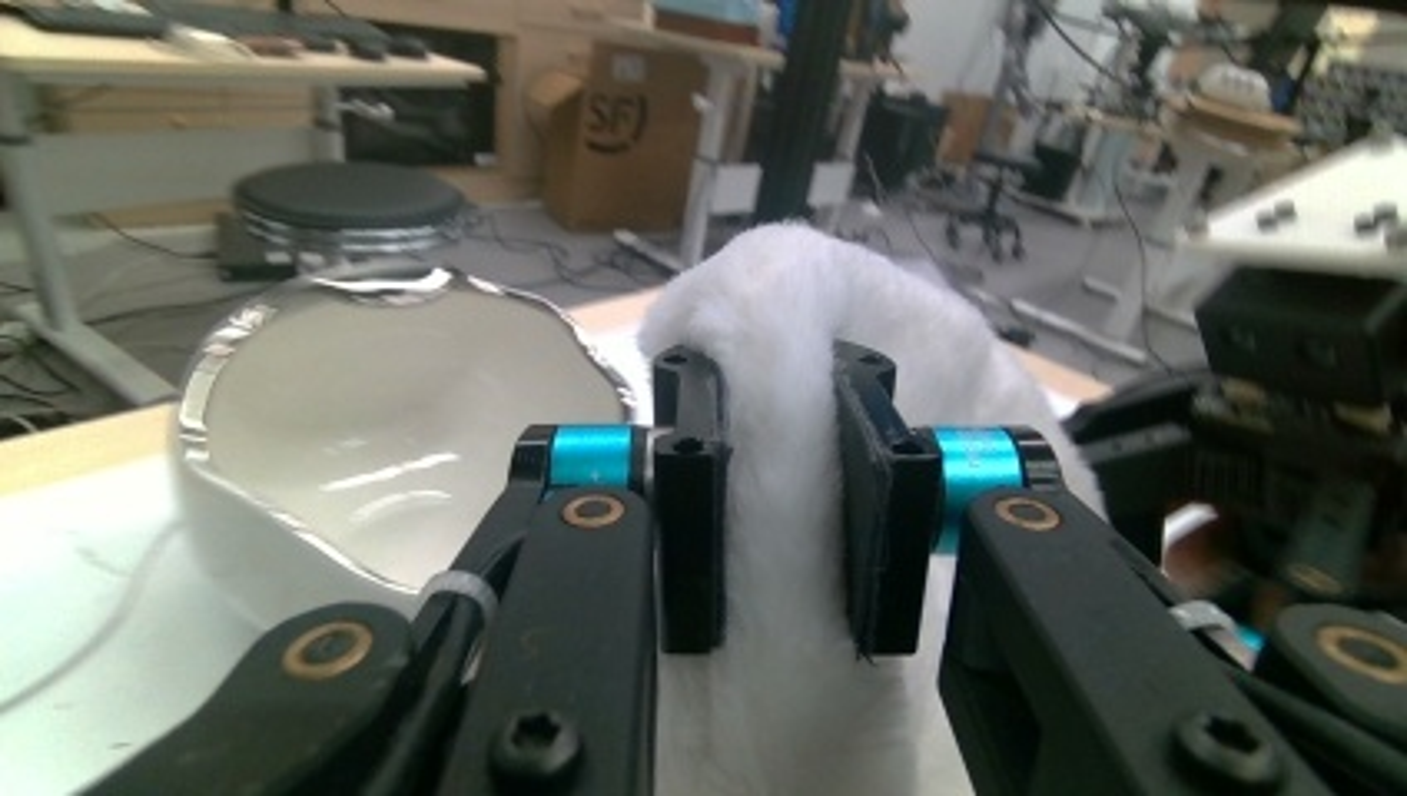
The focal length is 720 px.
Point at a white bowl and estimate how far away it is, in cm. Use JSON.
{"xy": [370, 389], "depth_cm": 25.9}
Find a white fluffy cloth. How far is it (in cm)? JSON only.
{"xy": [794, 721], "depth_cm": 9.2}
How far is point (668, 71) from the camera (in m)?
2.573
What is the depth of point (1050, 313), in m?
2.814
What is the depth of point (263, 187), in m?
0.996
